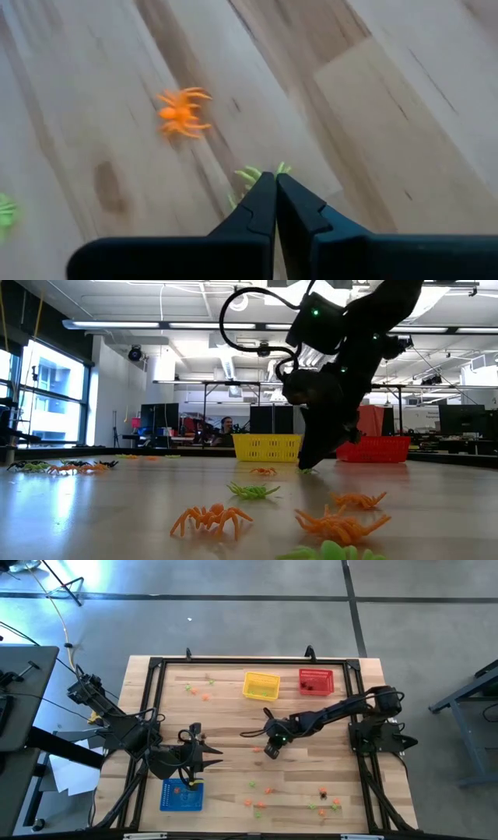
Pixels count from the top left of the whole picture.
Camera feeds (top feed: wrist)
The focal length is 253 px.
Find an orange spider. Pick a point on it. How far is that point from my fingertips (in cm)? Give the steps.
Where the fingertips would meet: at (278, 183), depth ≈ 10.9 cm
Orange spider: at (180, 114), depth ≈ 12.6 cm
Forward = object depth - fingertip depth = 12.6 - 10.9 = 1.7 cm
Right of the fingertips ≈ -4.7 cm
Down from the fingertips ≈ -3.1 cm
Straight-line distance = √(forward² + right² + down²) = √(1.7² + (-4.7)² + (-3.1)²) = 5.9 cm
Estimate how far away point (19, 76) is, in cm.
16.3
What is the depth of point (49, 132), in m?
0.153
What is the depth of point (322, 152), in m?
0.108
